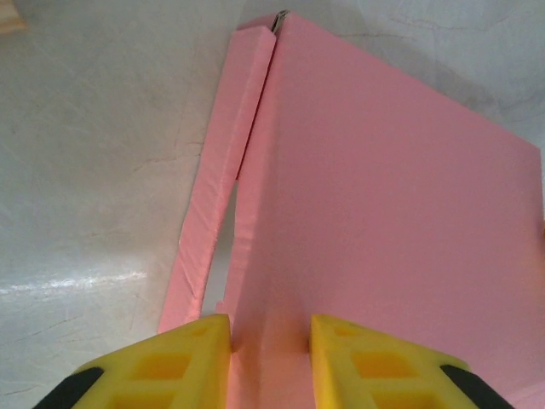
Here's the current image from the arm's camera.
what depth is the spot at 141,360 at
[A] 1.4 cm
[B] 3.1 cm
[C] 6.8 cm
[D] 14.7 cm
[C] 6.8 cm
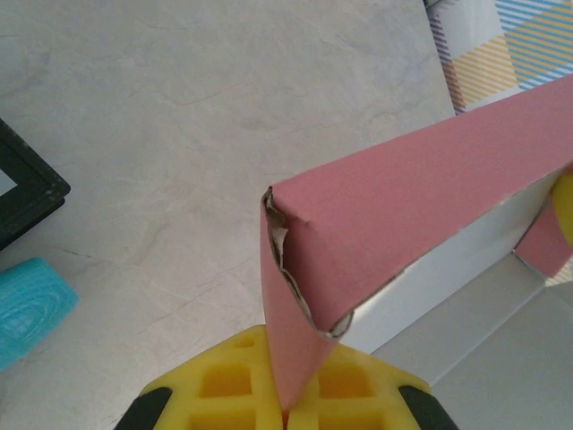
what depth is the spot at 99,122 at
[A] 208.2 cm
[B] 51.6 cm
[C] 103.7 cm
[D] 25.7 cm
[D] 25.7 cm
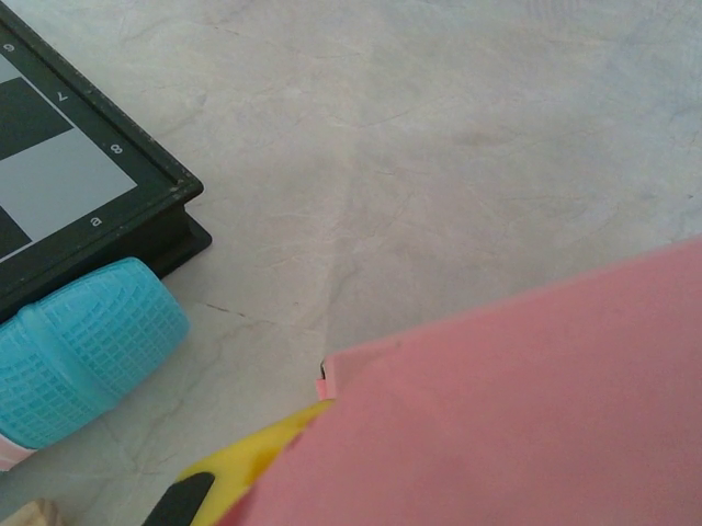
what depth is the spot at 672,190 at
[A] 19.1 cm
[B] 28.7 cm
[B] 28.7 cm
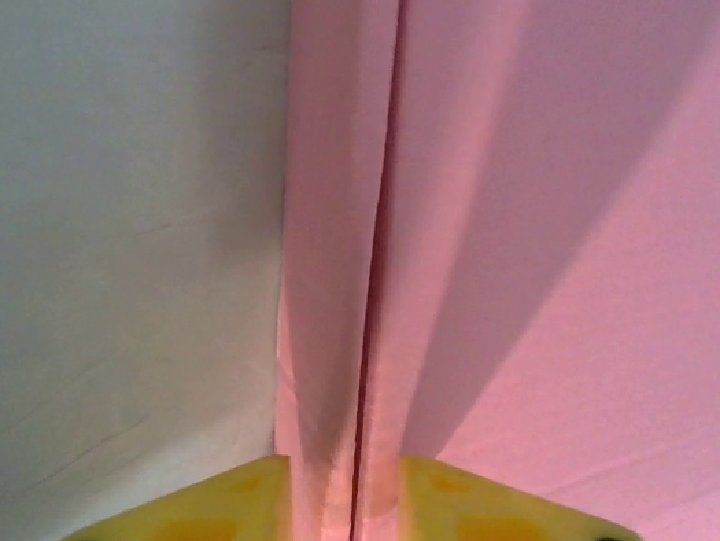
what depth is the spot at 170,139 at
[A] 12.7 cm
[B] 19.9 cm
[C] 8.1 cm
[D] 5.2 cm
[C] 8.1 cm
